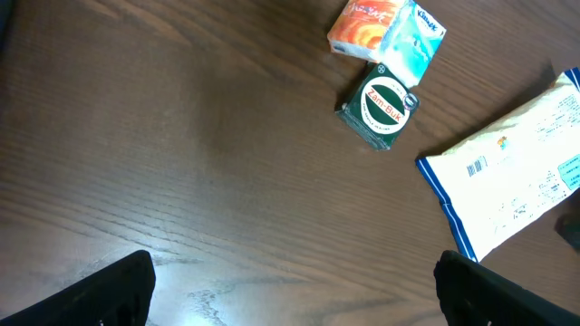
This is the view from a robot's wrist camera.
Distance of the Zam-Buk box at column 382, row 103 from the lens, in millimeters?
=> ~286 millimeters
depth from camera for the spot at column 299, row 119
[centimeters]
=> ~28.8 centimeters
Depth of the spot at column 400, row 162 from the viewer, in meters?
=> ~0.319 meters
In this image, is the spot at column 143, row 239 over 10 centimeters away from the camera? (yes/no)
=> yes
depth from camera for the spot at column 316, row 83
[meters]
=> ~0.293 meters
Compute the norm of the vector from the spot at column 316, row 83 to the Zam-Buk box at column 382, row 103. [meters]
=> ~0.068 meters
